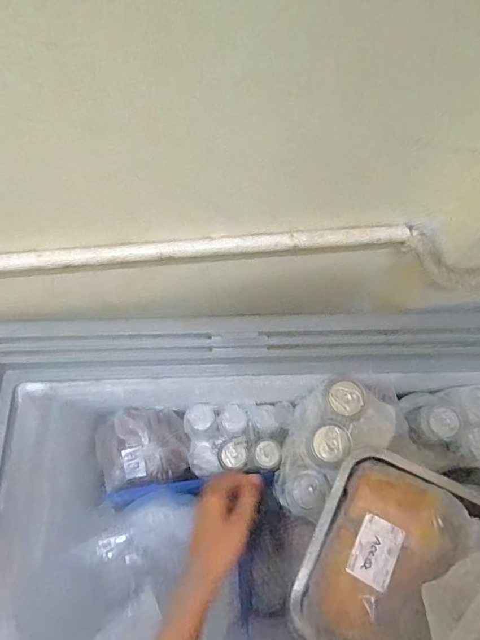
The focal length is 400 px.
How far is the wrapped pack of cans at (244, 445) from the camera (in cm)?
83.1
